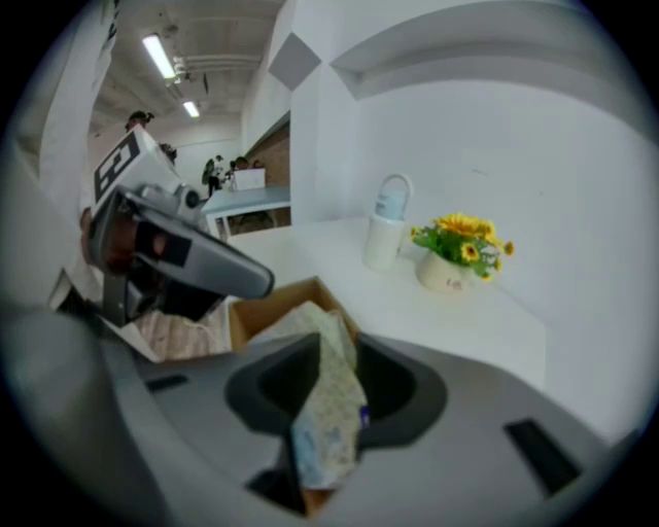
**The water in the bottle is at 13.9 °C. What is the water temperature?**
The water in the bottle is at 13.9 °C.

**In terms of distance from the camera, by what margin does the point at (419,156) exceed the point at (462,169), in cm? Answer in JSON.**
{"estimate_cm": 9.7}

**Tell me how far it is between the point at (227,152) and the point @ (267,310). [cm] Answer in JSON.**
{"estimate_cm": 662.0}

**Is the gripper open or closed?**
Closed around an item

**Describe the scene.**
A gripper with dark jaws holds a pale, patterned, crumpled item near an open cardboard box beside a white table. On the table are a pale bottle with a loop handle and a pot of yellow flowers. Another gripper-like device with a black-and-white marker is on the left, with a room and people in the background.

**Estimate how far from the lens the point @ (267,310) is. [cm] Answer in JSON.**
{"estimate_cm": 18.5}

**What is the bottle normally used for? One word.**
Drinking

